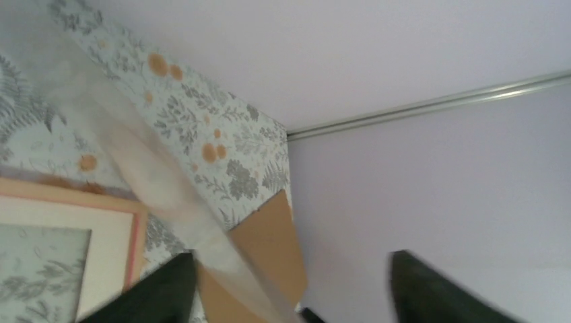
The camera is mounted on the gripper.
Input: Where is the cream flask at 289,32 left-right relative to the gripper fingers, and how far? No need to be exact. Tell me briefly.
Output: I can't tell, because I don't see any cream flask.
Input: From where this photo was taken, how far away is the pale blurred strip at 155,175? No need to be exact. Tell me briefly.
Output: I'd say 44cm.
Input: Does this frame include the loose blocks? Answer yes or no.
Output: No
